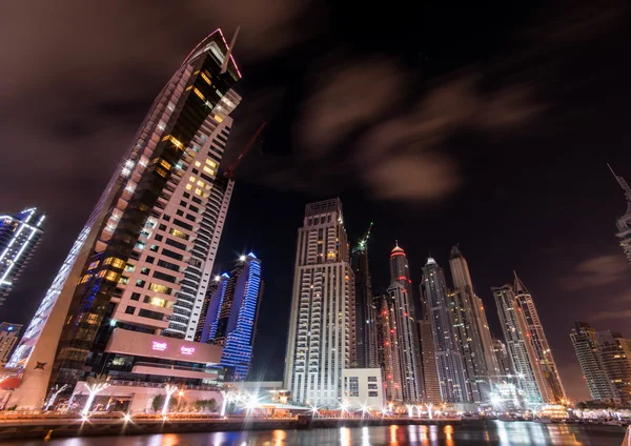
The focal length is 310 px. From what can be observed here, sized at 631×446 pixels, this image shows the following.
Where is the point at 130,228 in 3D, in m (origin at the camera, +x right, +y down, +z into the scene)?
(-44.21, 1.39, 73.12)

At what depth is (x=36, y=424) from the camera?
37156mm

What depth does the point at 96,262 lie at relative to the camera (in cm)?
6962

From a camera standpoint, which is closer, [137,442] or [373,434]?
[137,442]

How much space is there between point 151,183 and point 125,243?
1737cm

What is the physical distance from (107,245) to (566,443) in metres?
107

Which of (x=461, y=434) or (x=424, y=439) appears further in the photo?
(x=461, y=434)

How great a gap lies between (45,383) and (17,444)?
30.8 metres

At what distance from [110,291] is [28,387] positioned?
19641 mm

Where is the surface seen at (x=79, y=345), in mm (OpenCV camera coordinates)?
(-46693, 24230, 60375)

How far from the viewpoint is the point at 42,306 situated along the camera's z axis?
7931 cm

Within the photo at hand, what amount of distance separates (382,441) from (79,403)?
55586 millimetres

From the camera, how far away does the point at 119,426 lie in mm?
44438

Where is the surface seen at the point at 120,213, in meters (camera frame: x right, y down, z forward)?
(-49.05, -2.51, 76.75)

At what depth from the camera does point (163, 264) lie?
75.9 metres

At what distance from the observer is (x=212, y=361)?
253 ft

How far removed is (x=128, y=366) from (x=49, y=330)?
16477 millimetres

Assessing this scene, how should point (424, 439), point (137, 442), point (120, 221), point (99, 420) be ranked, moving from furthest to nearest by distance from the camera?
point (120, 221) → point (424, 439) → point (99, 420) → point (137, 442)

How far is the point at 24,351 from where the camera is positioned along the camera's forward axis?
63688 mm

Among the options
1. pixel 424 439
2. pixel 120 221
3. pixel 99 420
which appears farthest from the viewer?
pixel 120 221

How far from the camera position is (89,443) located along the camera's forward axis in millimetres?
34688

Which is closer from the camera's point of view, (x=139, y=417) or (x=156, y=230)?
(x=139, y=417)

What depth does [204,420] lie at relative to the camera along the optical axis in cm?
5441
